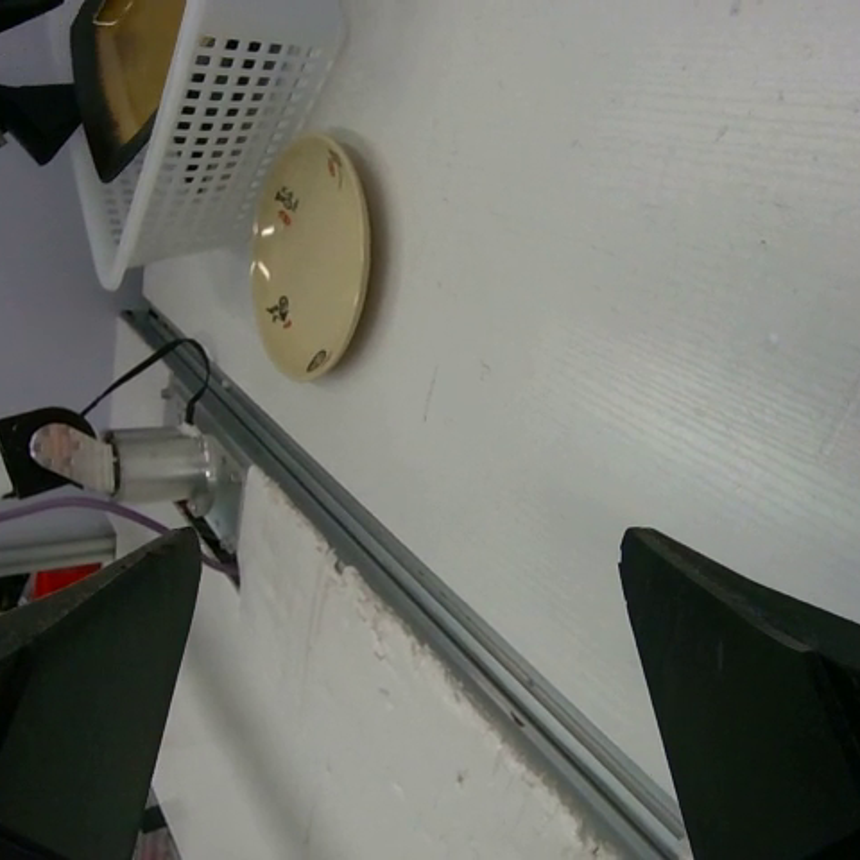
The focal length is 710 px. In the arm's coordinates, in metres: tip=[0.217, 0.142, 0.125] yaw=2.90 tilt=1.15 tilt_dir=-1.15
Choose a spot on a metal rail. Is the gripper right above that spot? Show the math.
Metal rail: at (624, 805)
Spot straight below the gripper: (751, 492)
Error right in the picture ≈ -0.051 m
Error up in the picture ≈ -0.130 m
Picture right, in the arm's axes = (cos(yaw), sin(yaw)) = (cos(2.90), sin(2.90)) = (-0.971, 0.239)
Picture up, in the arm's axes = (-sin(yaw), cos(yaw)) = (-0.239, -0.971)
Move = error right * picture right + error up * picture up = -0.051 * (-0.971, 0.239) + (-0.130) * (-0.239, -0.971) = (0.081, 0.114) m
Target = tip + move = (0.217, 0.142) + (0.081, 0.114) = (0.298, 0.256) m
Distance to move = sqrt(0.081^2 + 0.114^2) = 0.140 m
Lined up (within 0.02 m)? 0.140 >= 0.02, so no
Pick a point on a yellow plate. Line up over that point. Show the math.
Yellow plate: at (312, 228)
Spot straight below the gripper: (751, 492)
Error right in the picture ≈ -0.285 m
Error up in the picture ≈ 0.144 m
Picture right, in the arm's axes = (cos(yaw), sin(yaw)) = (cos(2.90), sin(2.90)) = (-0.971, 0.239)
Picture up, in the arm's axes = (-sin(yaw), cos(yaw)) = (-0.239, -0.971)
Move = error right * picture right + error up * picture up = -0.285 * (-0.971, 0.239) + 0.144 * (-0.239, -0.971) = (0.242, -0.208) m
Target = tip + move = (0.217, 0.142) + (0.242, -0.208) = (0.459, -0.066) m
Distance to move = sqrt(0.242^2 + (-0.208)^2) = 0.319 m
Lined up to begin with (within 0.02 m)? 0.319 >= 0.02, so no
